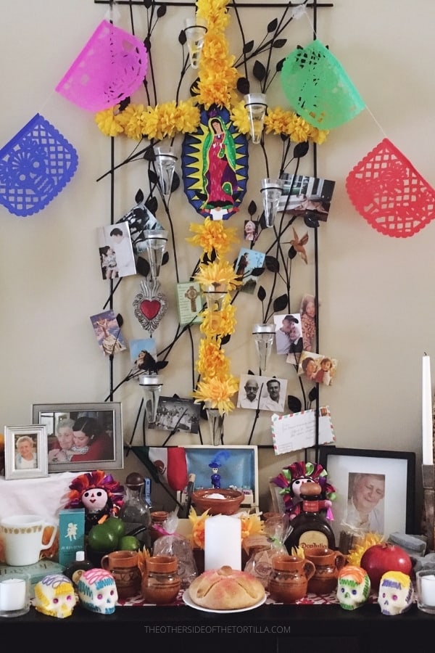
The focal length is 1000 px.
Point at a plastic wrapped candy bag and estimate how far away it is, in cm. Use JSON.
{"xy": [176, 549], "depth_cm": 222.1}
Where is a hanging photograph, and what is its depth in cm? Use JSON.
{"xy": [307, 196], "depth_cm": 254.7}
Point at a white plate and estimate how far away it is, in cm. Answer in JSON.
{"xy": [218, 612], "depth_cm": 206.5}
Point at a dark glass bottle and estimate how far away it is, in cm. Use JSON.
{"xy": [136, 509], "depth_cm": 234.3}
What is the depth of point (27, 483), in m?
2.297
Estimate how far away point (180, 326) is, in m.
2.539
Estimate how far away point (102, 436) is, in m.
2.459
